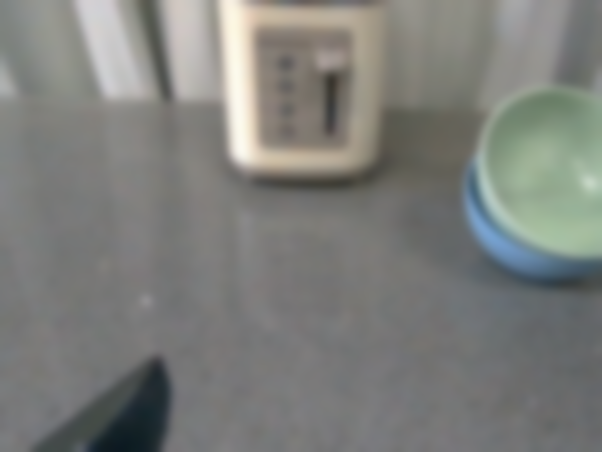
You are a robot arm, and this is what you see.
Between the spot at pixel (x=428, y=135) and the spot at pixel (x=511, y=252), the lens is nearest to the spot at pixel (x=511, y=252).
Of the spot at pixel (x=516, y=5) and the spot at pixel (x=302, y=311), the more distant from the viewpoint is the spot at pixel (x=516, y=5).
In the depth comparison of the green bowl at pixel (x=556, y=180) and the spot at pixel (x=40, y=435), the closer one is the spot at pixel (x=40, y=435).
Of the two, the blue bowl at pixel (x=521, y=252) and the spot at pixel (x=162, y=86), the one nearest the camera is the blue bowl at pixel (x=521, y=252).
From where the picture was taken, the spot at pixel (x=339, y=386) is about 13.5 inches away.
